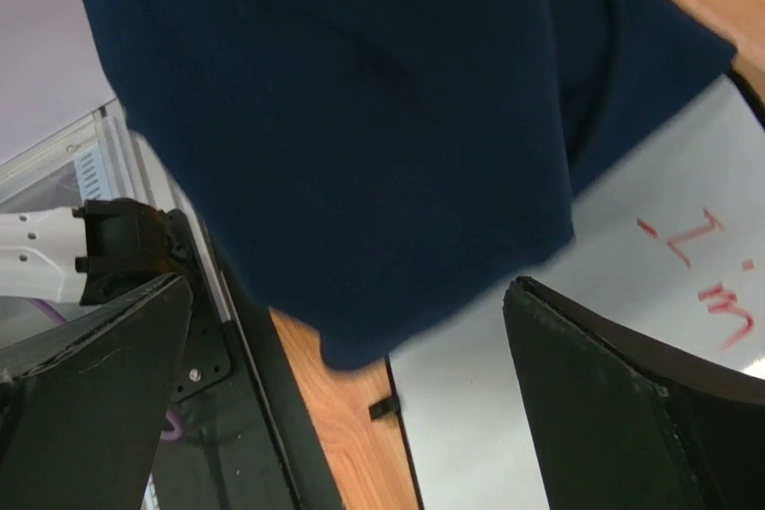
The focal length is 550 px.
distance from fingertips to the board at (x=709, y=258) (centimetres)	22.4
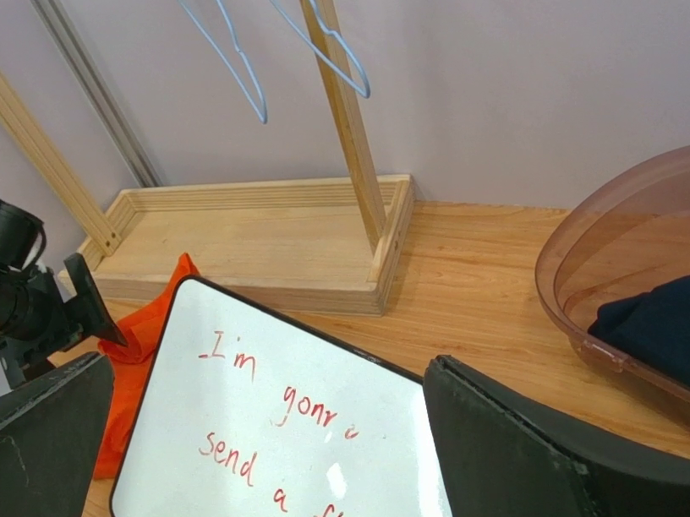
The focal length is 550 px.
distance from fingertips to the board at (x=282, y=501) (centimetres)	36.9
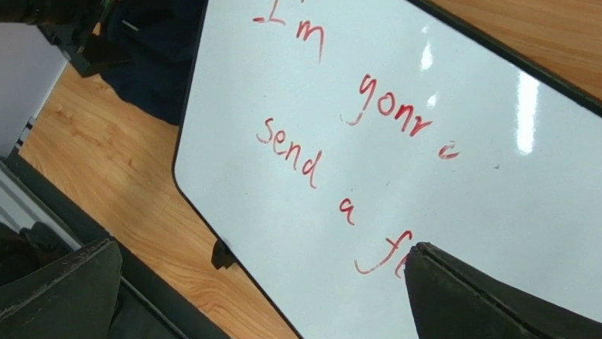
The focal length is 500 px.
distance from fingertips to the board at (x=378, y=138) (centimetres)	20.4
